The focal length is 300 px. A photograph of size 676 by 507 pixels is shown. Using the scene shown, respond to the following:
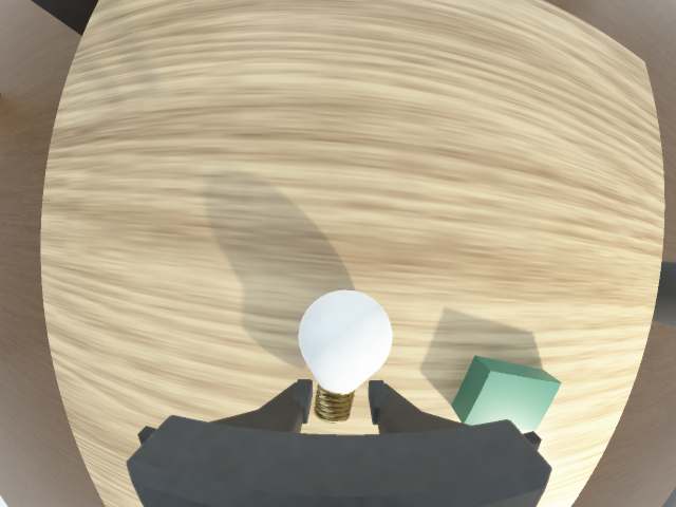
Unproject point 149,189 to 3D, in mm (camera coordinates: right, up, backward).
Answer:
(-151, 51, -206)

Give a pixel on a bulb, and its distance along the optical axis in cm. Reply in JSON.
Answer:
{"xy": [342, 349], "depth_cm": 15.5}

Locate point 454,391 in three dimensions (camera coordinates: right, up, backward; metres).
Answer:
(0.096, -0.113, -0.218)

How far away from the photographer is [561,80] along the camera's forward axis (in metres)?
0.196

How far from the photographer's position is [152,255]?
0.210m

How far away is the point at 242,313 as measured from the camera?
213 millimetres

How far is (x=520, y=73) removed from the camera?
19.7 centimetres

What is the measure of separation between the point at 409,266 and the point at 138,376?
0.836 feet

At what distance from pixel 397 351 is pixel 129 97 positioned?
12.35 inches

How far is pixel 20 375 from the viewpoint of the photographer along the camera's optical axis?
95.4cm

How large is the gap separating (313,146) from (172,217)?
120 millimetres

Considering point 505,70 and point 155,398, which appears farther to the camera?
point 155,398

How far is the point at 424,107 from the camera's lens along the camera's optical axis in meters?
0.201

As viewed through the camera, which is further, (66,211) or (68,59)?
(68,59)

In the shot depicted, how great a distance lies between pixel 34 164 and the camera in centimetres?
86.3

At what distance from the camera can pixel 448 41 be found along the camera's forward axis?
19.5 centimetres

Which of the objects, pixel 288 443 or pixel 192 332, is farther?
pixel 192 332

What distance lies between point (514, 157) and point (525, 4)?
0.603ft

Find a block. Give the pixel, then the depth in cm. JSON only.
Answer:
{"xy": [504, 394], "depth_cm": 18.8}
